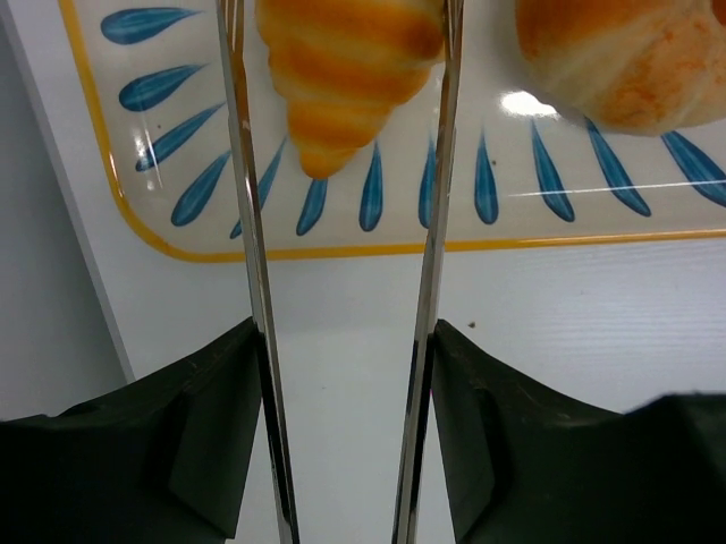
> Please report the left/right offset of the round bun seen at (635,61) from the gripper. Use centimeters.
About 10.4 cm right, I think.
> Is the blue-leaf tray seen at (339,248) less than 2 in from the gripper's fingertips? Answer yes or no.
No
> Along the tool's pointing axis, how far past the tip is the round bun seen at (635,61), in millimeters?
78 mm.
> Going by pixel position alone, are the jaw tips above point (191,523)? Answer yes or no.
Yes.
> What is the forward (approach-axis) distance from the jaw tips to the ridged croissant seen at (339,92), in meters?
Around 0.100 m forward.
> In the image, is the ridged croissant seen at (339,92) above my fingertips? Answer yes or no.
Yes.
